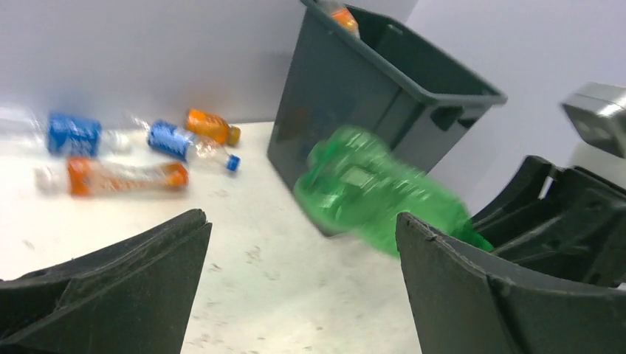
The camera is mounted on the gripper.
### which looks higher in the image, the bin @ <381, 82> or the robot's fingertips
the bin @ <381, 82>

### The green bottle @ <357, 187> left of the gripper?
no

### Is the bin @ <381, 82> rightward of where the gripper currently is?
yes

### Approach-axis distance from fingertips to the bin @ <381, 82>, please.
about 30.1 centimeters

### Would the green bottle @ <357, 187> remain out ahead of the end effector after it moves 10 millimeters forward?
yes

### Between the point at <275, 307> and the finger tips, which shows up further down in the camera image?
the point at <275, 307>

